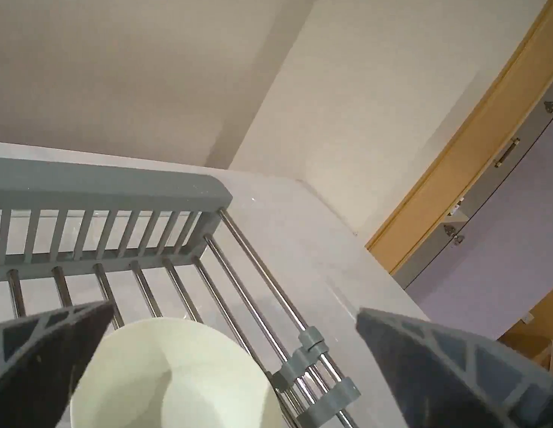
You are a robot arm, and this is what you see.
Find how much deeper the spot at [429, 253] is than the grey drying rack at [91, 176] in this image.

Around 150.8 centimeters, I think.

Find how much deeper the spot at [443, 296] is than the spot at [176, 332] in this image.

Around 160.4 centimeters, I think.

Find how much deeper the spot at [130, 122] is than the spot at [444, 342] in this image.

Around 90.9 centimeters, I think.

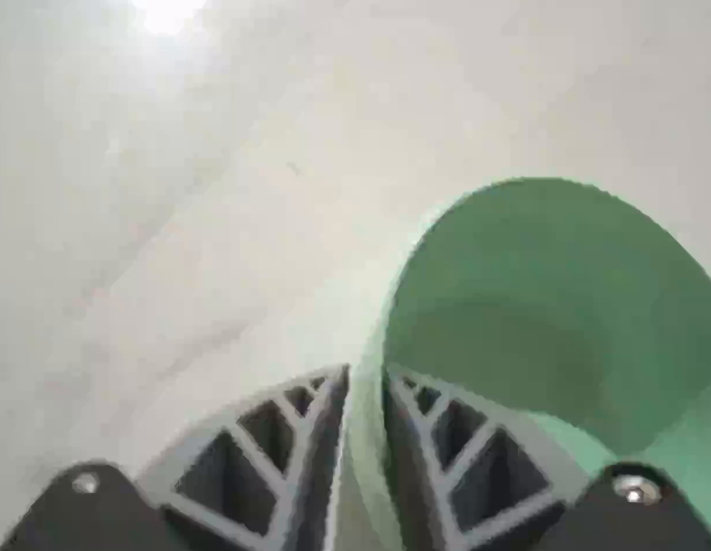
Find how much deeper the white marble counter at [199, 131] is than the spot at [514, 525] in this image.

Around 9.3 centimeters, I think.

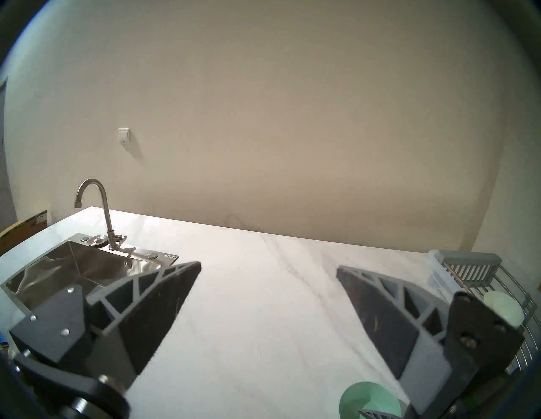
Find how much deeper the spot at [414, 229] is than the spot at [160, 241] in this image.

Around 30.8 centimeters, I think.

